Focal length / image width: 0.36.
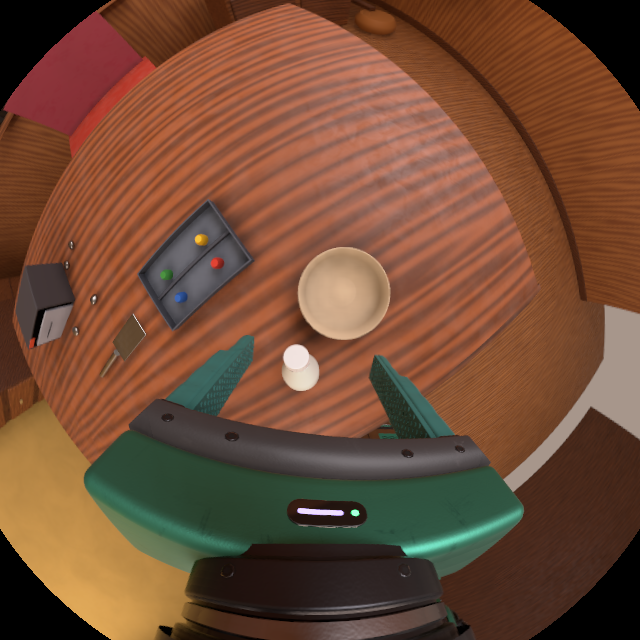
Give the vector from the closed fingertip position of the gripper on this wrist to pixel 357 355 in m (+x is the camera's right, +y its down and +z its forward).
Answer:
(0.069, 0.025, 0.176)

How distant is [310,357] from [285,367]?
0.037 meters

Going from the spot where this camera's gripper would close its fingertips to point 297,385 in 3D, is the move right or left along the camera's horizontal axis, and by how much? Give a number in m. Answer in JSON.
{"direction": "left", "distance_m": 0.026}

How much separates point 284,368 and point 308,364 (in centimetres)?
4.2

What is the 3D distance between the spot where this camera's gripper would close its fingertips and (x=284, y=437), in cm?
13.8

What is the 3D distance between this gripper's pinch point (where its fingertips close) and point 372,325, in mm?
149

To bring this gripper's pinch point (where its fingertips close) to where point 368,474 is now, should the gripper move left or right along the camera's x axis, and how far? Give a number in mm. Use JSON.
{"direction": "right", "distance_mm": 20}

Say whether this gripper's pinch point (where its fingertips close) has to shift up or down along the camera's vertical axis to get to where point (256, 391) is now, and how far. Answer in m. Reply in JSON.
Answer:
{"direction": "down", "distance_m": 0.094}

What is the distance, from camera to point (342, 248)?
0.984ft

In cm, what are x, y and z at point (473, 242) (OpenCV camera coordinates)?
(28.4, -14.3, 34.4)

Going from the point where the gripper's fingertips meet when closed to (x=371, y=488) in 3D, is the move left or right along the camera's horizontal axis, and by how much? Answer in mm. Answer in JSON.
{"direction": "right", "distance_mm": 20}

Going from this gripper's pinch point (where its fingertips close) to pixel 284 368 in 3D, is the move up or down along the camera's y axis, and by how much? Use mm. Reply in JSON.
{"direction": "down", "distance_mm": 32}

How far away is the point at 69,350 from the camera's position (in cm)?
36.7

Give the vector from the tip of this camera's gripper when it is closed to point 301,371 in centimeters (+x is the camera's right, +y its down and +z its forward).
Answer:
(-1.7, 3.1, 8.1)

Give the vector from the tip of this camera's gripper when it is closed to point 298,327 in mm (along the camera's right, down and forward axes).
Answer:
(-28, -23, 163)

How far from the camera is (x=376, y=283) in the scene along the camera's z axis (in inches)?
13.23

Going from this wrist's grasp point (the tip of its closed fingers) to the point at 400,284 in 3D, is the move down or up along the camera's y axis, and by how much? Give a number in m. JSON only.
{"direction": "up", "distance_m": 0.093}

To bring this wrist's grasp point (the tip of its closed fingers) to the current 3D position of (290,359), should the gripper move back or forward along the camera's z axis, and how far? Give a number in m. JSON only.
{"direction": "forward", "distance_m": 0.070}

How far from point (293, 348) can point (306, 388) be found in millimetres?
83

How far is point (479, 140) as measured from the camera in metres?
0.937
